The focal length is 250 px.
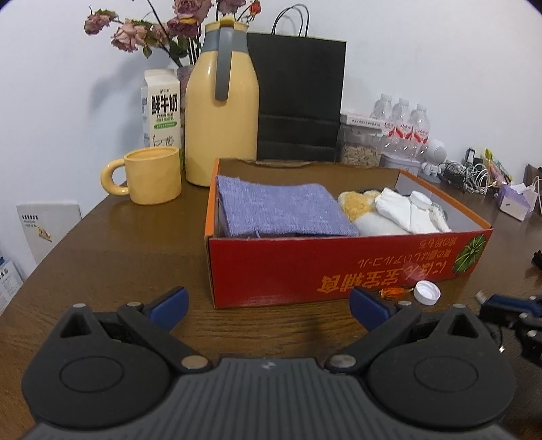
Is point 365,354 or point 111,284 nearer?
point 365,354

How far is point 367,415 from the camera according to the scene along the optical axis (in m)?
0.039

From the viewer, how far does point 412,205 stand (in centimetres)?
26.9

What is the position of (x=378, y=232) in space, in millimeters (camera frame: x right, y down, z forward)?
(115, 6, 250)

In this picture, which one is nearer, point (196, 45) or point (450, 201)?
point (450, 201)

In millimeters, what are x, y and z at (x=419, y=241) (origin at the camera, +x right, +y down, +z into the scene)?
(133, 14, 197)

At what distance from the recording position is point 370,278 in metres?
0.209

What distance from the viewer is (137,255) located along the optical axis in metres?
0.258

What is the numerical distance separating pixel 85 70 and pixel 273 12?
1.874 feet

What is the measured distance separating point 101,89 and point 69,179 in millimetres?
332

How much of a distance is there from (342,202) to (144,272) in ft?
0.770

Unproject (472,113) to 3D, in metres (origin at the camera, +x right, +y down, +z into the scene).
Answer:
(0.715, -0.397, 0.610)

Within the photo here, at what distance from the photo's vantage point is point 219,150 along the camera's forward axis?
1.359 feet

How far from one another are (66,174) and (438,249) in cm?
99.3

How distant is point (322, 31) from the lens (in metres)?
0.513

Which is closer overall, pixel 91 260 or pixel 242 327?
pixel 242 327

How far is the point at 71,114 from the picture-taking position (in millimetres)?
559

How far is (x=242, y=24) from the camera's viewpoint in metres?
0.342

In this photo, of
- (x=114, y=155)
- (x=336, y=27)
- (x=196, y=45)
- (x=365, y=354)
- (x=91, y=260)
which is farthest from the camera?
(x=114, y=155)

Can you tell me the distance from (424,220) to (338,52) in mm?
426

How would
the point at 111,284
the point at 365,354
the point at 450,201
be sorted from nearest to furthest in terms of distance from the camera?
the point at 365,354, the point at 111,284, the point at 450,201

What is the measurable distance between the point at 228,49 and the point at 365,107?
1.523 ft

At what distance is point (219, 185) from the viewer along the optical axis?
0.248m
